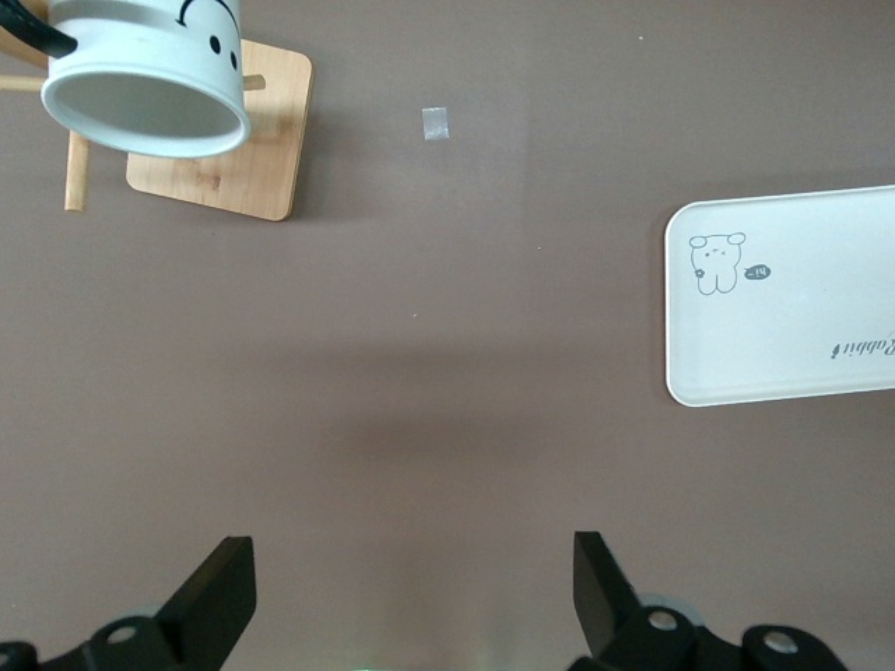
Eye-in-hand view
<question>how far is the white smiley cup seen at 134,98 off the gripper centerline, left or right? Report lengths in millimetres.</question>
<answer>167 mm left</answer>
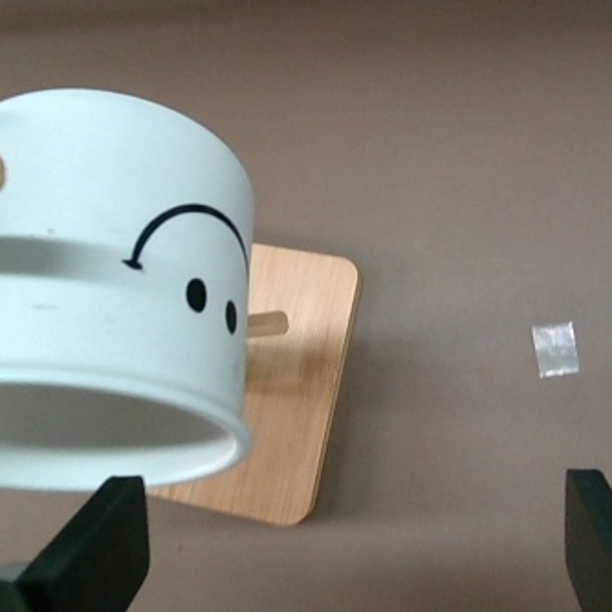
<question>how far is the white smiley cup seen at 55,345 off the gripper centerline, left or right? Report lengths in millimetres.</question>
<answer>63 mm left</answer>
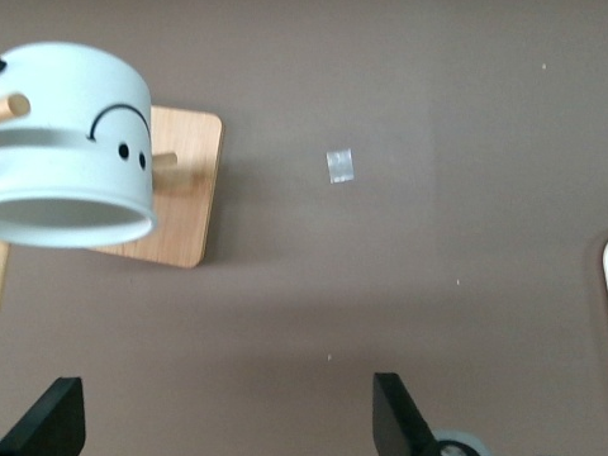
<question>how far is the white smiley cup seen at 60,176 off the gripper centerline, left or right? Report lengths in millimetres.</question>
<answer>82 mm left</answer>
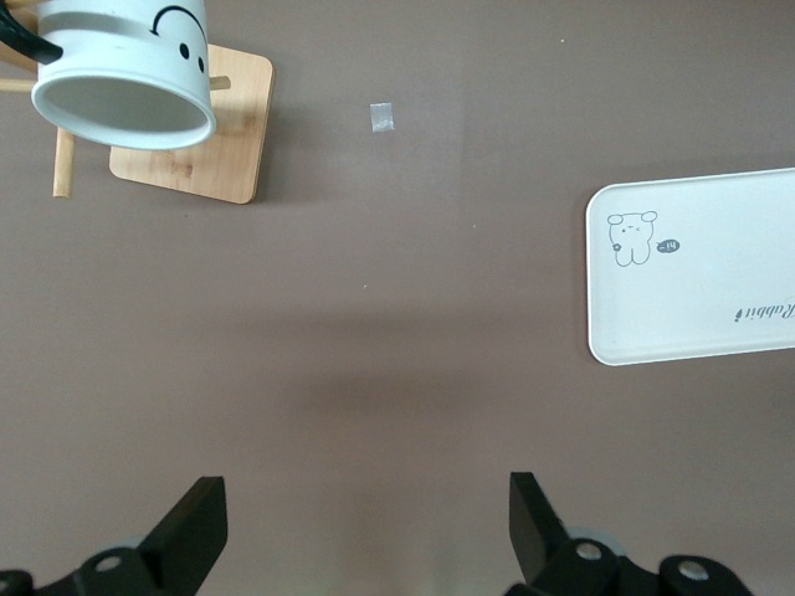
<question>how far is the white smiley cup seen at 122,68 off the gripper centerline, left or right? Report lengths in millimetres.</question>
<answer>137 mm left</answer>
